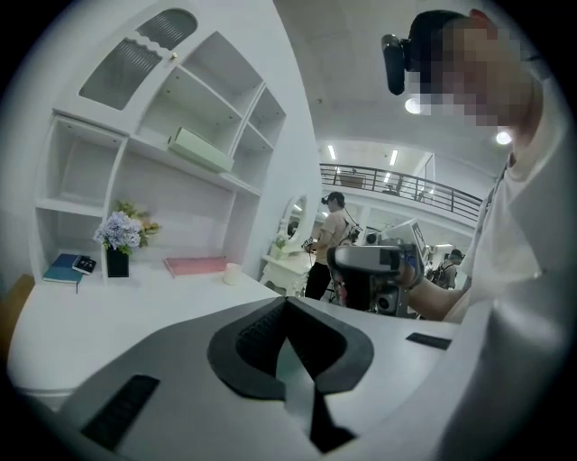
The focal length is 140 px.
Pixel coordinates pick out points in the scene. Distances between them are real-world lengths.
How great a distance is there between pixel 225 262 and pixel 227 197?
1.438ft

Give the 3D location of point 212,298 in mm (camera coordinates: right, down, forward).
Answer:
(-307, 277, 484)

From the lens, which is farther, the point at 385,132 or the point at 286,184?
the point at 385,132

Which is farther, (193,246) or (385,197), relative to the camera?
(385,197)

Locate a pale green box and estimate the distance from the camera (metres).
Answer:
(201, 149), 0.376 metres

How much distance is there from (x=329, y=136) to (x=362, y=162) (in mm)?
1377

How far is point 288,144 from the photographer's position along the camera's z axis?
4.005ft

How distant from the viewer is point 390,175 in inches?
136.04

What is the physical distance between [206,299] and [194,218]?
47.5cm

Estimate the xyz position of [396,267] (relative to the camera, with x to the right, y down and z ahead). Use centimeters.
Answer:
(13.2, 4.5, 13.8)

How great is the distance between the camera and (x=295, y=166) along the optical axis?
143.1 centimetres

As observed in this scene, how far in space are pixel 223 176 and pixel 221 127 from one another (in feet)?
1.10

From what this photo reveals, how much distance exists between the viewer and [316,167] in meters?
1.97

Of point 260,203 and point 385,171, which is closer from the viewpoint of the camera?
point 260,203

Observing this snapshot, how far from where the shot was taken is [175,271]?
0.53 m

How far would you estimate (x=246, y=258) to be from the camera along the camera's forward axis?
0.85 meters

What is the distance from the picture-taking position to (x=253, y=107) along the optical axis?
0.55 metres

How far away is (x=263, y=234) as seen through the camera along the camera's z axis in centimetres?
129.3
